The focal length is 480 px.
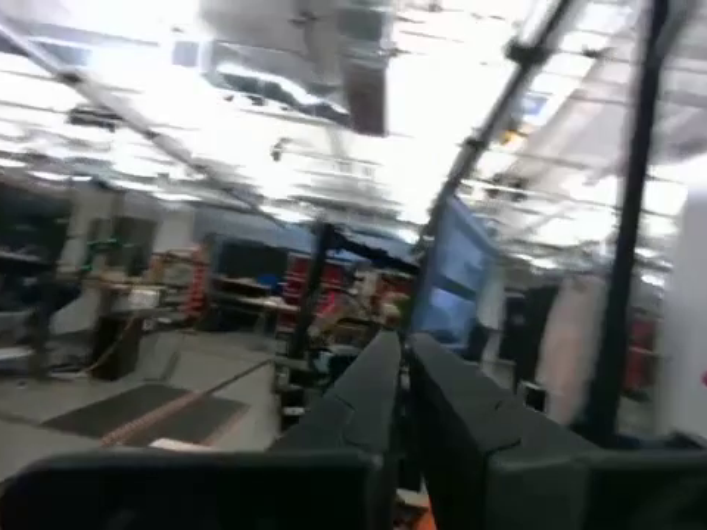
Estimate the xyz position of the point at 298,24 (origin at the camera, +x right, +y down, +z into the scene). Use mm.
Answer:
(-362, -1581, 3138)

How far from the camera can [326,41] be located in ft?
10.651

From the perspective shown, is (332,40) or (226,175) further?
(226,175)

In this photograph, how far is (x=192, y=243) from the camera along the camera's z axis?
15.794 feet

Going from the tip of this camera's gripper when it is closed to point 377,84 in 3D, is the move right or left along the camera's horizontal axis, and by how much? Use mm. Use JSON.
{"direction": "right", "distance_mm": 169}

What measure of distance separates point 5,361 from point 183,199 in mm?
2079

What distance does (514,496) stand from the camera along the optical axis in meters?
0.049

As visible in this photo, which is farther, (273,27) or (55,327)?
(55,327)

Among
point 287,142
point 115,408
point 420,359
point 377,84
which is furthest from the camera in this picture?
point 287,142

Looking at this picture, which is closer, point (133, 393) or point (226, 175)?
point (133, 393)

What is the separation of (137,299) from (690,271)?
419.9cm

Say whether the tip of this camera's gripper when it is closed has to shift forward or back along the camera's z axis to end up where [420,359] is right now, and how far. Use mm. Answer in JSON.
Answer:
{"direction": "back", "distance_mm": 20}

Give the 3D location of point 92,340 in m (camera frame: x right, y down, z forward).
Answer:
(-2.068, 0.601, 3.785)

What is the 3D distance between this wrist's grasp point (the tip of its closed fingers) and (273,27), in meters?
3.512

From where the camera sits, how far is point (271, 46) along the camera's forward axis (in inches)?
132.29

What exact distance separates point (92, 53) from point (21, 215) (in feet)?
4.609

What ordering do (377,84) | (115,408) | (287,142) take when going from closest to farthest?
1. (115,408)
2. (377,84)
3. (287,142)

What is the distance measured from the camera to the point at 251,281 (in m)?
4.837

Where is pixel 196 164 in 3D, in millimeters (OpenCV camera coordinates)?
(-1536, -988, 4704)

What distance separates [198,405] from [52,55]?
290.4 centimetres

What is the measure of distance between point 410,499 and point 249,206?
4393 mm

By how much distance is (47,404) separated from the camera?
304.0 cm

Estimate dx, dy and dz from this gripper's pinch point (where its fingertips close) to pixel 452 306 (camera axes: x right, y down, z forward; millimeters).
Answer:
(241, 87, 1099)

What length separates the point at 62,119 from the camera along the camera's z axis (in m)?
4.225

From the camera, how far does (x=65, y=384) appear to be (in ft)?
11.071

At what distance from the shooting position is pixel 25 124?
4.227 metres

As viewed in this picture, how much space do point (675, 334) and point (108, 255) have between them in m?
4.584
